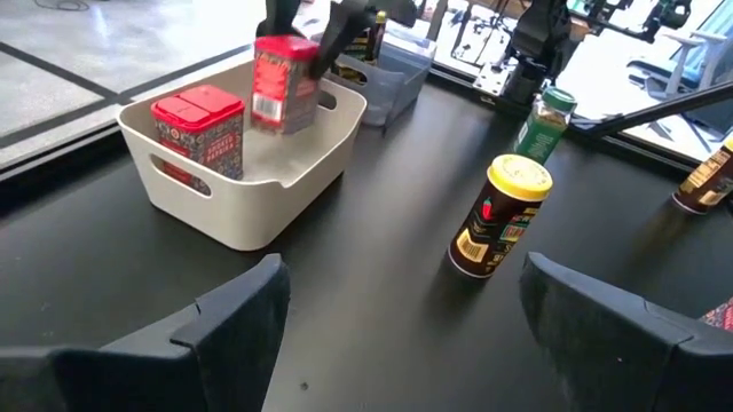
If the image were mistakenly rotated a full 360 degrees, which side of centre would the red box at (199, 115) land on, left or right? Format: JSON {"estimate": "left"}
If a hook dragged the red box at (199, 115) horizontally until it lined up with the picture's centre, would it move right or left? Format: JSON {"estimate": "right"}
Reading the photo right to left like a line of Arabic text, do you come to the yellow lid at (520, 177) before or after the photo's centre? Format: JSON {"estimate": "before"}
